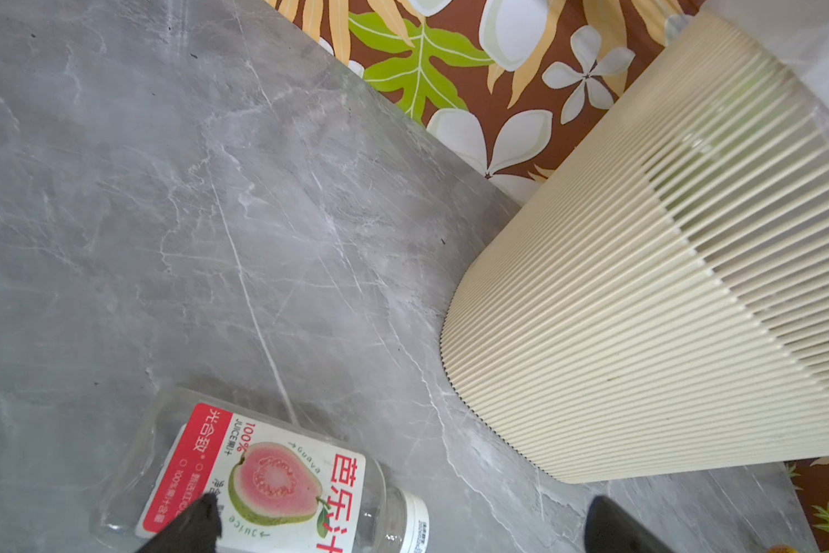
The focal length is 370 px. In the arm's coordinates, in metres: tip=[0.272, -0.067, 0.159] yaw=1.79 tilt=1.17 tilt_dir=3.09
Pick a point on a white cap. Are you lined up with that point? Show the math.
White cap: pixel (414, 538)
Spot straight below the gripper: (277, 551)
Gap right in the image ≈ 0.075 m
Gap up in the image ≈ 0.009 m
Image right, in the arm's axes = (cos(yaw), sin(yaw)) = (cos(1.79), sin(1.79)) = (-0.217, 0.976)
Image up, in the arm's axes = (-sin(yaw), cos(yaw)) = (-0.976, -0.217)
Move = gap right × image right + gap up × image up = 0.075 × (-0.217, 0.976) + 0.009 × (-0.976, -0.217) = (-0.025, 0.071) m
New position = tip + move = (0.272, -0.067) + (-0.025, 0.071) = (0.247, 0.004) m
Distance to move = √((-0.025)² + 0.071²) = 0.075 m
Lined up (within 0.02 m)? 0.075 ≥ 0.02, so no
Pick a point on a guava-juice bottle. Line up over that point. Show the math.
Guava-juice bottle: pixel (315, 517)
Spot straight below the gripper: (277, 551)
Gap right in the image ≈ 0.015 m
Gap up in the image ≈ 0.014 m
Image right, in the arm's axes = (cos(yaw), sin(yaw)) = (cos(1.79), sin(1.79)) = (-0.217, 0.976)
Image up, in the arm's axes = (-sin(yaw), cos(yaw)) = (-0.976, -0.217)
Move = gap right × image right + gap up × image up = 0.015 × (-0.217, 0.976) + 0.014 × (-0.976, -0.217) = (-0.017, 0.012) m
New position = tip + move = (0.272, -0.067) + (-0.017, 0.012) = (0.255, -0.055) m
Distance to move = √((-0.017)² + 0.012²) = 0.021 m
Lined up already (within 0.02 m)? 0.021 ≥ 0.02, so no
